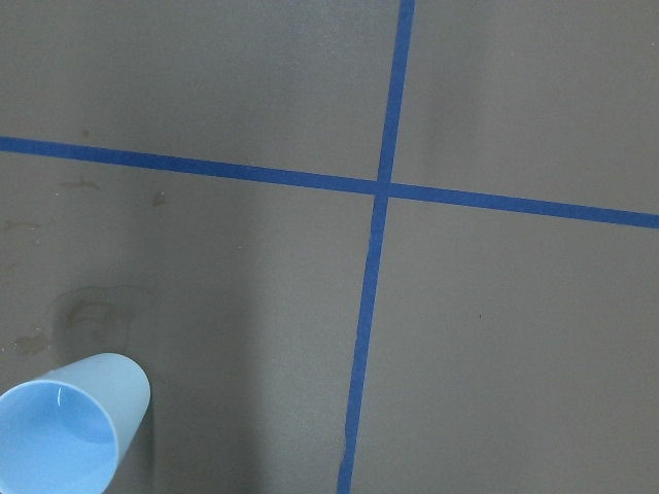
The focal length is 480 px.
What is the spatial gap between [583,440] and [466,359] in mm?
110

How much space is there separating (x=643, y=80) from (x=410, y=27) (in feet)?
0.554

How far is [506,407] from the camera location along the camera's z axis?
35.1cm

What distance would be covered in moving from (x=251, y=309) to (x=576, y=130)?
0.860 ft

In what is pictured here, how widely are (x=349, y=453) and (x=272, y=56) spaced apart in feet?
0.949

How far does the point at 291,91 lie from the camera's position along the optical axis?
0.326m

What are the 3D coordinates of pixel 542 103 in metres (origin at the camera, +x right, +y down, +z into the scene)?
(0.148, -0.099, 0.332)

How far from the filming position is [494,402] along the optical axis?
0.351m

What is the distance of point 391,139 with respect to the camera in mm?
331

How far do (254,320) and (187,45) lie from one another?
0.195 metres

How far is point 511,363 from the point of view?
34.8cm

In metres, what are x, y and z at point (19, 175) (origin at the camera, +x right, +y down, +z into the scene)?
(-0.214, -0.048, 0.326)

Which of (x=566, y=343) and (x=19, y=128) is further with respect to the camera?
(x=566, y=343)

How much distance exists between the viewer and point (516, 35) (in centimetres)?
32.7

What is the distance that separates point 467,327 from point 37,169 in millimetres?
322

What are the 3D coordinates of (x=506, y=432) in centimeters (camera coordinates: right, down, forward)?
(13.1, 14.0, 35.3)

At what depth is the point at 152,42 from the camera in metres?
0.320

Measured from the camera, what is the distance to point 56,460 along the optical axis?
30.2cm

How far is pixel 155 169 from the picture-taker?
0.328m

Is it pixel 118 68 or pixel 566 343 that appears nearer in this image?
pixel 118 68
